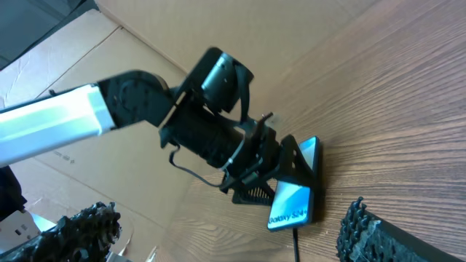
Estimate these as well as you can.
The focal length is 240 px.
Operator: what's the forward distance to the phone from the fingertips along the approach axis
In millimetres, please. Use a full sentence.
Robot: Only counting the approach direction, the phone is forward of the fingertip plane by 186 millimeters.
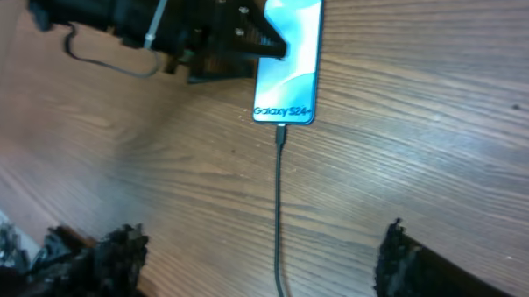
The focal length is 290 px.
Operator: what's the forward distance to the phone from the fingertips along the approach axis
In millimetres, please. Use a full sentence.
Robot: Only counting the approach direction, the phone is forward of the fingertip plane by 255 millimeters.
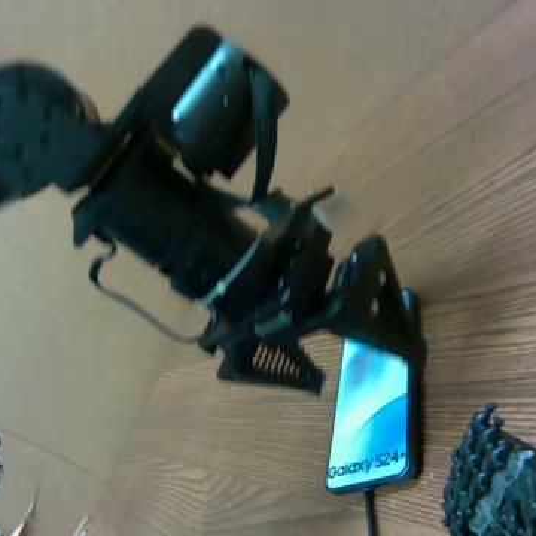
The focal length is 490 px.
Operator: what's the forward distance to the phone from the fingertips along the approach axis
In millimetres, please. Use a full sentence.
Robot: Only counting the approach direction, the phone is forward of the fingertip plane by 170 millimeters.
